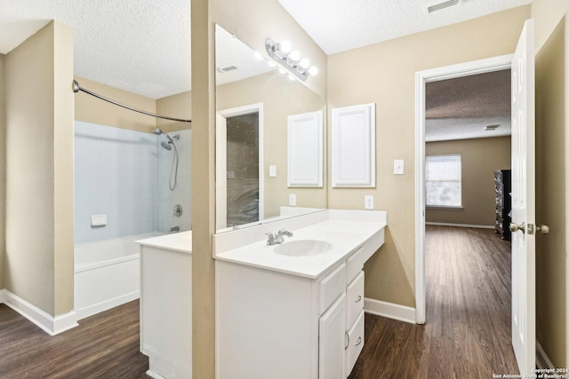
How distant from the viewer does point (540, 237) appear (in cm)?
181

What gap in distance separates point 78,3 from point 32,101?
1.03m

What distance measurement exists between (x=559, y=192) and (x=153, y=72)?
11.5 feet

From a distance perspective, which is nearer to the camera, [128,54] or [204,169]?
[204,169]

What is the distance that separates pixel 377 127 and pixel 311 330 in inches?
72.9

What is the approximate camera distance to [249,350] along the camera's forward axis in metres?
1.32

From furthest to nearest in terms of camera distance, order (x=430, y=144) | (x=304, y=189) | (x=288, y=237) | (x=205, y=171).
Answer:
(x=430, y=144)
(x=304, y=189)
(x=288, y=237)
(x=205, y=171)

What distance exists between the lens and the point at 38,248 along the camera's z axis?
2.32 meters

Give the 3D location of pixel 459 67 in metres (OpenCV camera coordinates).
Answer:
(1.35, -0.94, 2.12)

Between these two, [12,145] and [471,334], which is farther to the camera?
[12,145]

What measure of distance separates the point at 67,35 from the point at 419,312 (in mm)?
3633

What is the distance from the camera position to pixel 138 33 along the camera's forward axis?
7.34 feet

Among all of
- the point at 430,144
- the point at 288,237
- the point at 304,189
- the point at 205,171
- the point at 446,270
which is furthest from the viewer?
the point at 430,144

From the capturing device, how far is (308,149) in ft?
7.95

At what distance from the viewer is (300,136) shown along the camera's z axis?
2350 millimetres

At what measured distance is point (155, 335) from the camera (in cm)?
166

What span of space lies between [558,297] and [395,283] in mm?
1053

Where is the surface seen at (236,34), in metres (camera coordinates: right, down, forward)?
(-0.27, -0.90, 1.59)

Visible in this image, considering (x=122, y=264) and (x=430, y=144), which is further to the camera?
(x=430, y=144)

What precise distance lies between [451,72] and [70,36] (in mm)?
3052

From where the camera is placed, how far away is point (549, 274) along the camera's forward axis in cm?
164

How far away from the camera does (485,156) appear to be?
6973 millimetres

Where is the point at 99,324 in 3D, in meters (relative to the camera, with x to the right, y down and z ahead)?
(-1.54, 1.12, 2.28)
